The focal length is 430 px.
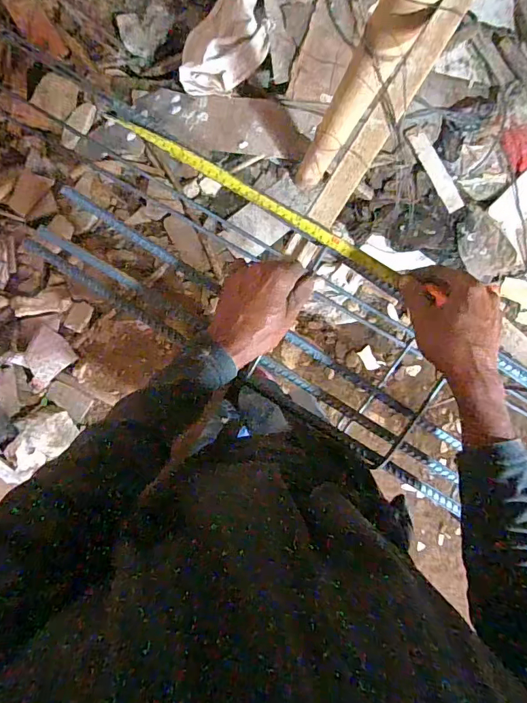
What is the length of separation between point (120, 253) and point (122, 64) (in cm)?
62.0

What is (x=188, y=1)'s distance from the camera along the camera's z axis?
50.34 inches

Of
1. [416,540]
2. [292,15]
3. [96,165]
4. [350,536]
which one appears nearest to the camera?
[350,536]

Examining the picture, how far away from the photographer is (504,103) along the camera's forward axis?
1.19 meters

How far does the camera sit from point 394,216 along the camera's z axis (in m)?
1.26

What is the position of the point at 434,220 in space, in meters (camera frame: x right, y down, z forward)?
(0.494, -0.388, 1.246)

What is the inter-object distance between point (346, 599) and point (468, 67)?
4.481 ft

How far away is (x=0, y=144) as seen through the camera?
131.5cm

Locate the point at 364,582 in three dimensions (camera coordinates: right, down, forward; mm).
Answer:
(94, 212, 432)

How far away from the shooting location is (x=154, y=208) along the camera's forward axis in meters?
1.34

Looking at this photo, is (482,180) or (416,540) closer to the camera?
(416,540)

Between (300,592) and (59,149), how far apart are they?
57.18 inches

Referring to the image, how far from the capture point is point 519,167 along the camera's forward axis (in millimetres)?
1229

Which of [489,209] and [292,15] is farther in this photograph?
[489,209]

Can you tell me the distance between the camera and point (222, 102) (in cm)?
123.9

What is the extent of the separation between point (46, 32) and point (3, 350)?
1.04 m

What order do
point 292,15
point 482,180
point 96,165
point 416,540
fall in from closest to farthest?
point 416,540, point 292,15, point 482,180, point 96,165

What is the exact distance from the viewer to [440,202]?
1233 mm

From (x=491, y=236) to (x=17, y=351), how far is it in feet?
4.89

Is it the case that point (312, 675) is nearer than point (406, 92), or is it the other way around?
point (312, 675)

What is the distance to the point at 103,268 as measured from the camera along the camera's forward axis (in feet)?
4.45

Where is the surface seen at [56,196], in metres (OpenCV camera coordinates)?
(-0.683, -0.517, 1.349)

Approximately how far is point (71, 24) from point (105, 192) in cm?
55.5
